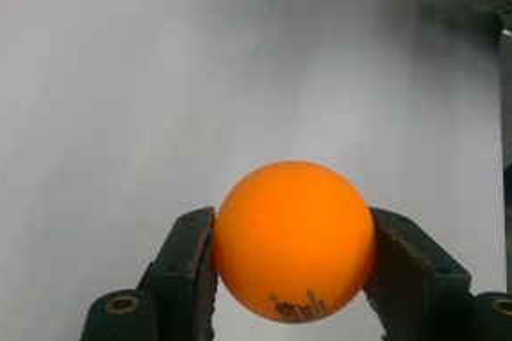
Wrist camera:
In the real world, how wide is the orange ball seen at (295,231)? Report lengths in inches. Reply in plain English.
The orange ball seen at (295,231) has a width of 1.3 in.
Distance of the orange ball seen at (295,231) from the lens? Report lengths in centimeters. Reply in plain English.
The camera is separated from the orange ball seen at (295,231) by 7.1 cm.
